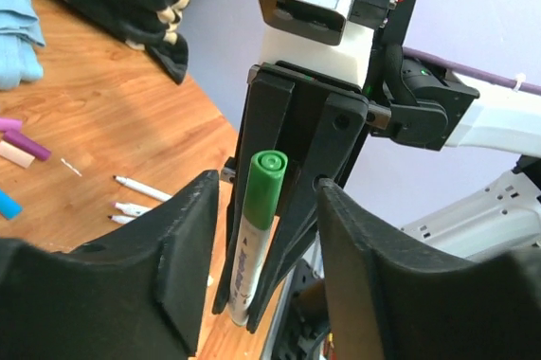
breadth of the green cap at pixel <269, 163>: 11 millimeters
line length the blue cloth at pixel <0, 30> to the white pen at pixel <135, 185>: 208 millimeters
